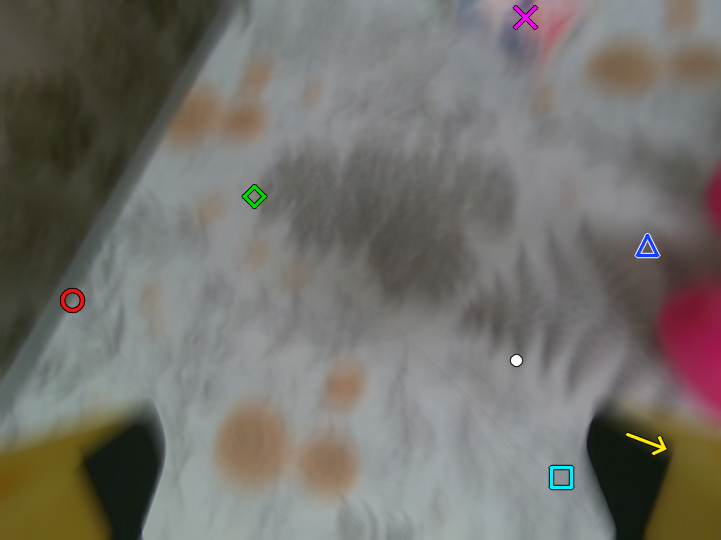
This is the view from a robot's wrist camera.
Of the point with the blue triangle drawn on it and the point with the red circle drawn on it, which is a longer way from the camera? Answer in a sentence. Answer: For the point with the blue triangle drawn on it versus the point with the red circle drawn on it, the deeper object is the point with the red circle drawn on it.
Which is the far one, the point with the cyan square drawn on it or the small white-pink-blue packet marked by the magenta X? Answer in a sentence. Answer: Of the point with the cyan square drawn on it and the small white-pink-blue packet marked by the magenta X, the one with the larger depth is the small white-pink-blue packet marked by the magenta X.
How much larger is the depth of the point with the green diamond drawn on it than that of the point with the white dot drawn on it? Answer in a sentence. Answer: The camera's distance to the point with the green diamond drawn on it is greater than its distance to the point with the white dot drawn on it by 55 mm.
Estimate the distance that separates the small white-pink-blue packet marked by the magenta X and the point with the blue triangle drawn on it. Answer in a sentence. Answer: The direct distance between the small white-pink-blue packet marked by the magenta X and the point with the blue triangle drawn on it works out to 149 mm.
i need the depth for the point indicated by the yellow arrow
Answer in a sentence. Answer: The depth of the point indicated by the yellow arrow is 70 mm.
